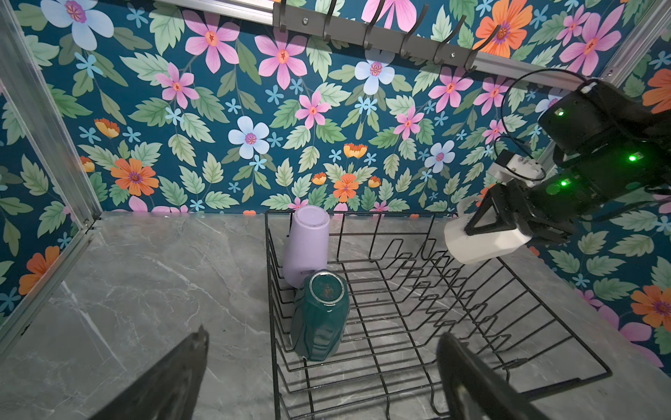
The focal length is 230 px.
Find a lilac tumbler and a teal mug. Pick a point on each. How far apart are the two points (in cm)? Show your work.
Lilac tumbler: at (306, 254), depth: about 38.9 cm
Teal mug: at (322, 296), depth: about 29.6 cm
Gap across the image: about 4.4 cm
Depth gap = 38.9 - 29.6 = 9.3 cm
Distance = sqrt(gap across the image^2 + depth gap^2) = sqrt(4.4^2 + 9.3^2) = 10.3 cm
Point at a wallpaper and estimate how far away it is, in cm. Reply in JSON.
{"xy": [220, 114], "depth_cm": 48.1}
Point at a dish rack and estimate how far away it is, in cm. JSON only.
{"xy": [376, 387], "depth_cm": 35.5}
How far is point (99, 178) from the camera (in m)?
0.508
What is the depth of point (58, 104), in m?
0.421
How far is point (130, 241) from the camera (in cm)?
47.6
